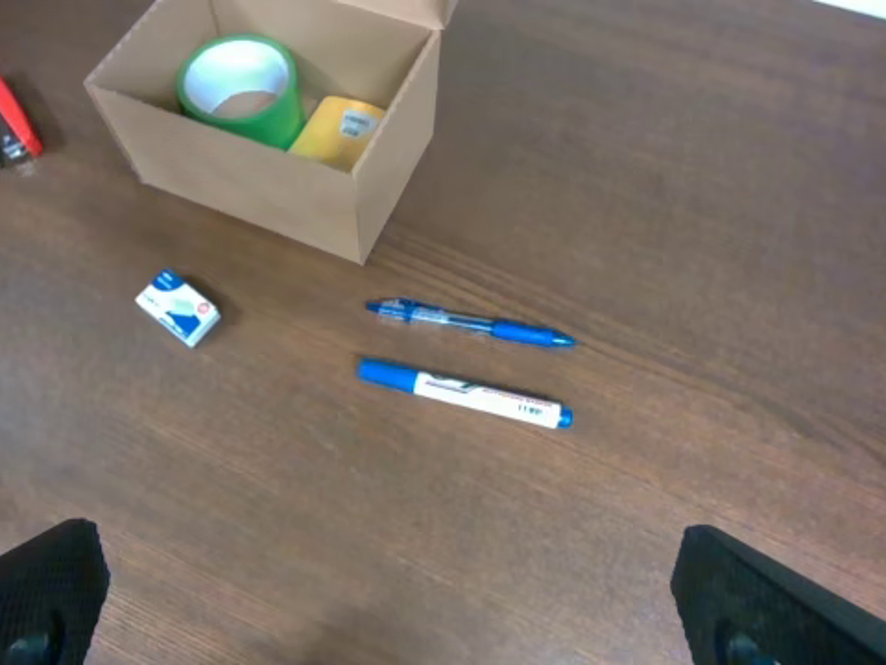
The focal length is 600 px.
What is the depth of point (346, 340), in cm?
41.4
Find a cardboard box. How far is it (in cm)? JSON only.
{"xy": [362, 43], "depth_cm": 42.9}
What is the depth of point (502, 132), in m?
0.488
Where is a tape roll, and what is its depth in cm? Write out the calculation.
Position in the image: (239, 74)
Edge pixels: (186, 64), (299, 102)
Span in the image = sqrt((299 - 186)^2 + (102 - 64)^2) = 119 px
Real span: about 9.3 cm
Depth = focal length * real span / span in the image = 600 * 9.3 / 119 = 46.9 cm
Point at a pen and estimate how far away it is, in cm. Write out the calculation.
Position in the image: (538, 412)
Edge pixels: (358, 367), (571, 420)
Span in the image = sqrt((571 - 358)^2 + (420 - 367)^2) = 219 px
Real span: about 14.0 cm
Depth = focal length * real span / span in the image = 600 * 14.0 / 219 = 38.4 cm
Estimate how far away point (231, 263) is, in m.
0.441
